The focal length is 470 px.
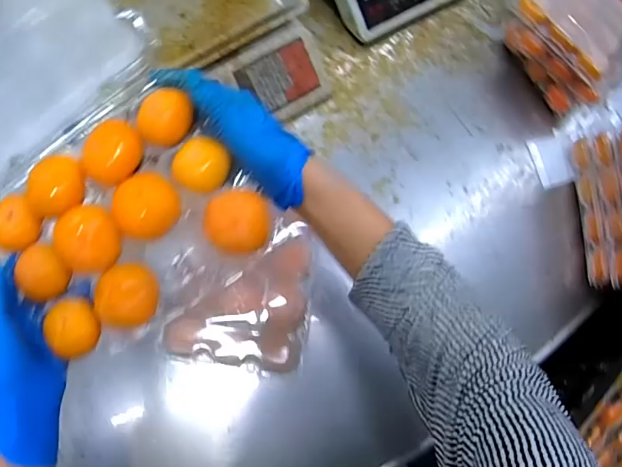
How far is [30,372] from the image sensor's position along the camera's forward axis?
0.294 m

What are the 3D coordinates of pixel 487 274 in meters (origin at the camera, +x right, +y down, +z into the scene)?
(0.246, 0.053, 0.614)

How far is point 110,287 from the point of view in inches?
13.08

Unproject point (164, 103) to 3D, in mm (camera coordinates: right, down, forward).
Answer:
(-113, -104, 349)

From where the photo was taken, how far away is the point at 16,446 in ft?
0.893

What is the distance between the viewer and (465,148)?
0.633m

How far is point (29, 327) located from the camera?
1.076ft

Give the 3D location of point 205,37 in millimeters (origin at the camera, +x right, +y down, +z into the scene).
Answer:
(-119, -239, 524)

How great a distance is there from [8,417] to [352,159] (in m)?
0.495

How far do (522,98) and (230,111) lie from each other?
535 millimetres

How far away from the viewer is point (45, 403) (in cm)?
29.9

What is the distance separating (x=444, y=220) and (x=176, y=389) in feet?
1.338

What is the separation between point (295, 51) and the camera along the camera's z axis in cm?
56.6

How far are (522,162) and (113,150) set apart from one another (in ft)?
1.838

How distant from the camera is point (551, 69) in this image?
601mm

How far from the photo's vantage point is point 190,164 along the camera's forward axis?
1.170 ft

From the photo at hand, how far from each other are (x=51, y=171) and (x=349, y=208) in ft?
0.787
